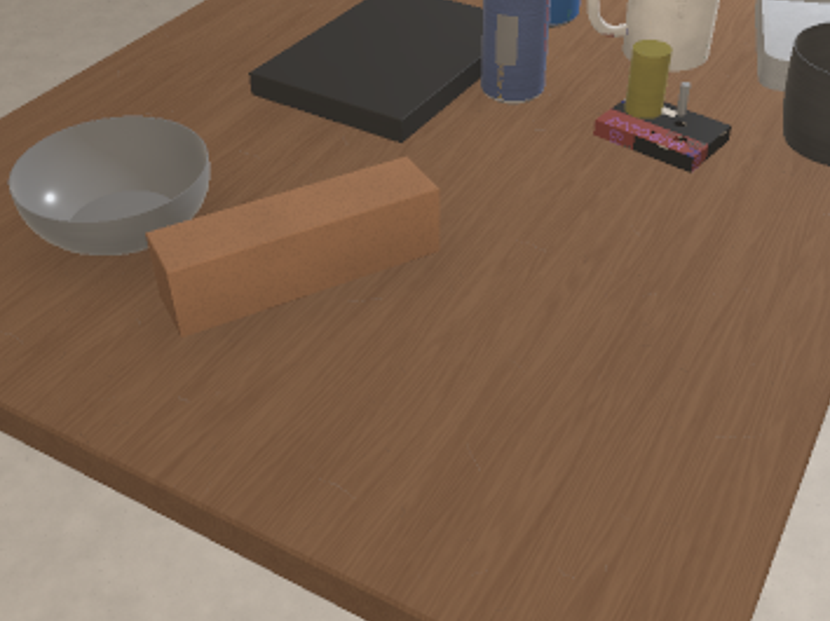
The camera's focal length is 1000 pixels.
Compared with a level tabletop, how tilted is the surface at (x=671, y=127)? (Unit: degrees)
3
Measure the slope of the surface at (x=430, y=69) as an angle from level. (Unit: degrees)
0
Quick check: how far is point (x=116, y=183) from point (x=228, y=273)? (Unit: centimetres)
18.2
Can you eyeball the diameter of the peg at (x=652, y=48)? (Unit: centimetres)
2.9
